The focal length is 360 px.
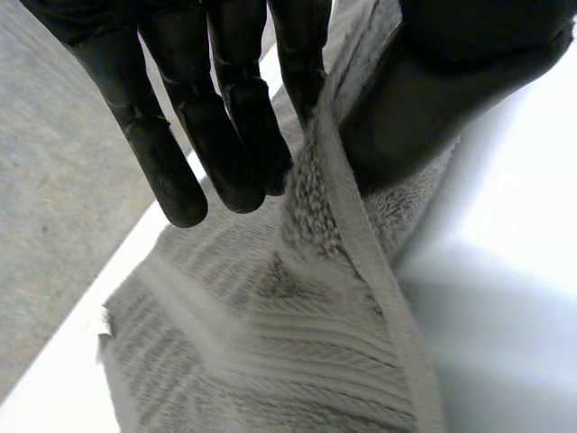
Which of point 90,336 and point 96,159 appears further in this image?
point 96,159

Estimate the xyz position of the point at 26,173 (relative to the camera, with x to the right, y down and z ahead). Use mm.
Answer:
(-373, -65, 497)

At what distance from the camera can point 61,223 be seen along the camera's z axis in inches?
20.57

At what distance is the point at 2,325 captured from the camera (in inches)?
18.74

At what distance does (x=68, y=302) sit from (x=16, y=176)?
195mm

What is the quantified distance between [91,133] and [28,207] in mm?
142

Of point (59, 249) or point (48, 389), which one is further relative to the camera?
point (59, 249)

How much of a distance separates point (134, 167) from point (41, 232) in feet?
0.552

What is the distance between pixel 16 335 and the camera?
485 mm

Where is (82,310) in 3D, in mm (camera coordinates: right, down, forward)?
(-295, 130, 500)

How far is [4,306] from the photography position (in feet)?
1.568

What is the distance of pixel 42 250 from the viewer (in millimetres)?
507

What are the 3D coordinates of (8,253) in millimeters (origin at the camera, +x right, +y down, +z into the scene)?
(-386, 47, 482)

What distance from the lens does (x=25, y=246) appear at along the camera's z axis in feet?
1.622

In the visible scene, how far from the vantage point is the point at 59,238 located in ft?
1.705

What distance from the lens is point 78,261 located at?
53.6 centimetres

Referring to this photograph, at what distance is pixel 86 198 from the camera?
544mm

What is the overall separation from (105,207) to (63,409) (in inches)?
11.96

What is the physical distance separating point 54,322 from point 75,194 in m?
0.191

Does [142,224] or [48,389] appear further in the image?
[142,224]

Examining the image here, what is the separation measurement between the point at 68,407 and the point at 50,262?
0.242m
